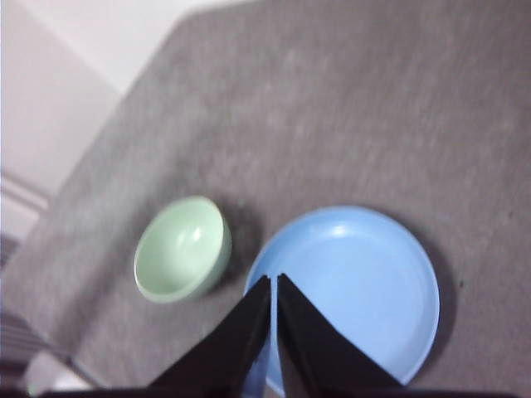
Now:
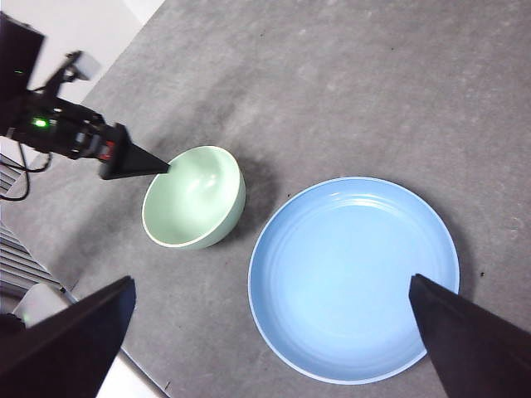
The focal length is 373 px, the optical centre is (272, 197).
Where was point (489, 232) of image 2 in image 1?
[461, 243]
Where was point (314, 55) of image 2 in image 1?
[282, 104]
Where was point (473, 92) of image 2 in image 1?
[426, 118]
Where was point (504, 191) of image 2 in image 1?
[468, 204]
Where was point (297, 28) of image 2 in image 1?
[263, 82]
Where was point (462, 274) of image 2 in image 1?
[442, 285]
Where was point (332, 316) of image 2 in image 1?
hidden
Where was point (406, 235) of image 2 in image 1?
[385, 257]
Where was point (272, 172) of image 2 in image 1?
[255, 215]
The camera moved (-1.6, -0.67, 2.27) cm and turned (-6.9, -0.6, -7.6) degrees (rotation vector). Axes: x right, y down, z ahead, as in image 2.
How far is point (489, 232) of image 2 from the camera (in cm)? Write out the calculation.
Same point in image 1: (461, 243)
Lens distortion: small
Without the rotation = (461, 243) rotated by (6.9, 0.6, 7.6) degrees = (459, 223)
Shift in x = 459 - 489 = -30 px
Pixels from centre = 459 - 272 = 187 px
Depth = (focal length * move right - pixels from centre * move ahead) / shift = (373 * (-1.6) - 187 * 2.27) / (-30) = (-596.8 - 424.49) / (-30) = -1021.29 / (-30) = 34.0 cm
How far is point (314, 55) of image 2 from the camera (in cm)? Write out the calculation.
Same point in image 1: (282, 104)
Lens distortion: small
Without the rotation = (282, 104) rotated by (6.9, 0.6, 7.6) degrees = (302, 57)
Shift in x = 302 - 314 = -12 px
Pixels from centre = 302 - 272 = 30 px
Depth = (focal length * move right - pixels from centre * move ahead) / shift = (373 * (-1.6) - 30 * 2.27) / (-12) = (-596.8 - 68.1) / (-12) = -664.9 / (-12) = 55.4 cm
